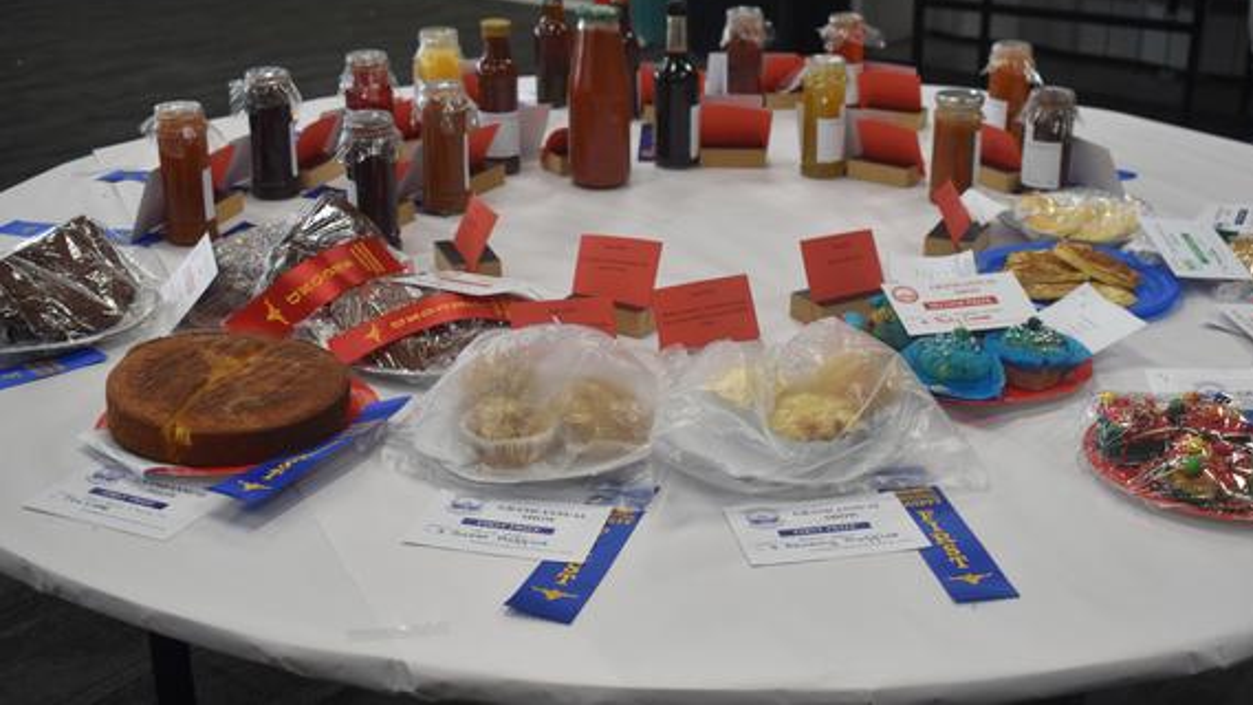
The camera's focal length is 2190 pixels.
Prompt: what's the real distance the blue prize ribbon at pixel column 304, row 461 to the bottle of sauce at pixel column 600, row 104
Round it.
Response: 3 feet

Prompt: Of the blue prize ribbon at pixel column 304, row 461 and the bottle of sauce at pixel column 600, row 104, which has the smaller depth?
Response: the blue prize ribbon

Prompt: Which one is more distant from the lens: the plate of biscuits at pixel column 1088, row 267 or the white card at pixel column 509, row 527?
Response: the plate of biscuits

Prompt: Camera distance of the round cake at pixel column 225, row 399? Round it.
Response: 6 feet

Prompt: Distance between the round cake at pixel column 225, row 399 and the plate of biscuits at pixel column 1088, row 267 please
Round it.
Response: 3 feet

Prompt: So how far away from us is the surface at column 578, row 395 in this picture? Round it.
Response: 6 feet

Prompt: Distance, the surface at column 1040, row 441 to the surface at column 3, row 333? Round it.
Response: 3 feet

